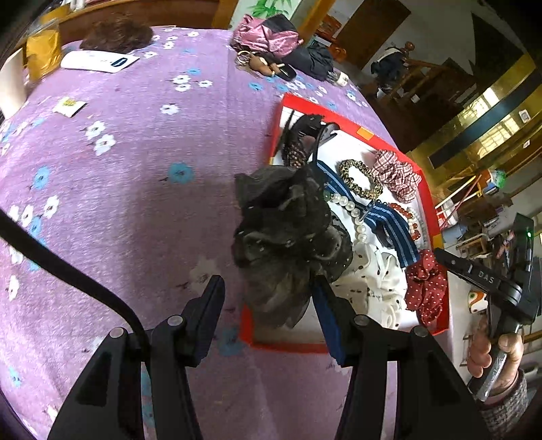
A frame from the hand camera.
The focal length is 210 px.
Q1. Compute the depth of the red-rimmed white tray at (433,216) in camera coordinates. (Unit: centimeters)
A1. About 24.6 cm

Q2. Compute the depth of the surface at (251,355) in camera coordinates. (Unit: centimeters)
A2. About 12.5 cm

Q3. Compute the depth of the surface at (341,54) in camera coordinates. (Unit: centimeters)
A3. About 266.0 cm

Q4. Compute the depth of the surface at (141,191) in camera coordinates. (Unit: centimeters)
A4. About 13.9 cm

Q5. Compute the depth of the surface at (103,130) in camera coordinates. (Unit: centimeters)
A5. About 14.0 cm

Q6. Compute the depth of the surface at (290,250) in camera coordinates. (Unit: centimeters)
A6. About 10.2 cm

